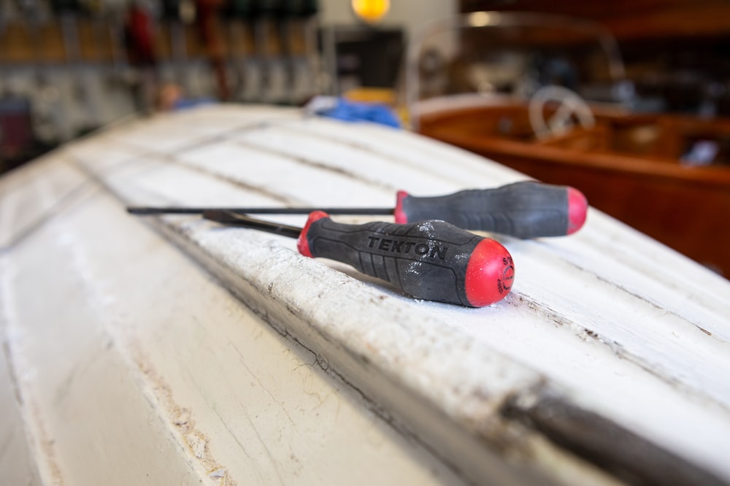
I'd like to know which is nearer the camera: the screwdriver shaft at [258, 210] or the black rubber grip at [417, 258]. I'd say the black rubber grip.
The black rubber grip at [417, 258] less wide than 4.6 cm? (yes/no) Yes.
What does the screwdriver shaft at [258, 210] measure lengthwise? Around 16.9 cm, longest side.
